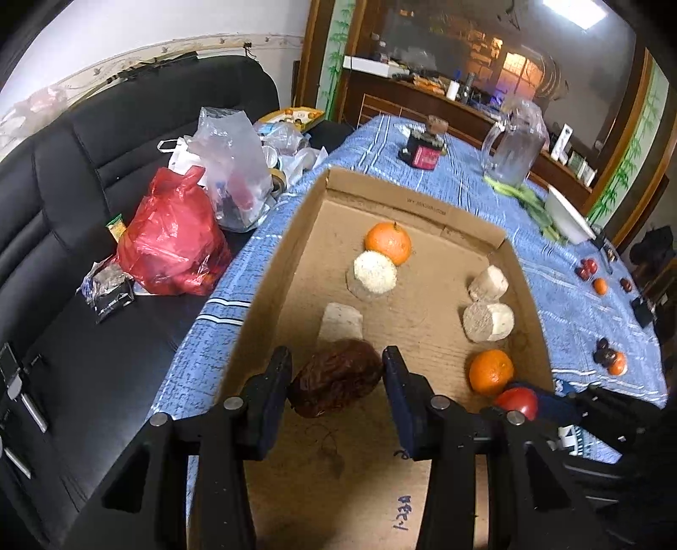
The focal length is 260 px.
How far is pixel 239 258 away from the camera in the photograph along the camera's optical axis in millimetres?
196

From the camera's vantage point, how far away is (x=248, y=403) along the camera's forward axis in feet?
0.253

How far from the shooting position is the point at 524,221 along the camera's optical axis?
351 millimetres

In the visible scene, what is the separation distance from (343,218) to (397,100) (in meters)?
0.985

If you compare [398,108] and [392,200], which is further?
[398,108]

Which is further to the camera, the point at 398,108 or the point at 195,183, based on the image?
the point at 398,108

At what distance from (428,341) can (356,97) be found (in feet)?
3.945

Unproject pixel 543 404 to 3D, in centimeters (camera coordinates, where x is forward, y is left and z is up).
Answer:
(10.8, -12.5, -7.2)

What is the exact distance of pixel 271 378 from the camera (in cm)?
9.3

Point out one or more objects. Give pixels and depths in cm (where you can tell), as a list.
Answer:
- glass pitcher (514, 144)
- open cardboard box (406, 203): 23.7 cm
- wrinkled dark brown date (339, 383): 10.2 cm
- red jar (425, 155): 35.0 cm
- blue cloth table (563, 296)
- white bowl (567, 216)

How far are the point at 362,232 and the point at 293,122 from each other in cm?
90.1

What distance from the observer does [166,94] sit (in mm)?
545

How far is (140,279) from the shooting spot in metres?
0.426

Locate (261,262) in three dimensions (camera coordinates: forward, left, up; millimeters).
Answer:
(195, 58, 17)

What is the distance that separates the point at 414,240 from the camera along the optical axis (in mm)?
240

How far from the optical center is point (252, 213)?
633 millimetres

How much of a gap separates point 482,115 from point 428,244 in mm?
890

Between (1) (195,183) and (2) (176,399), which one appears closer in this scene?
(2) (176,399)
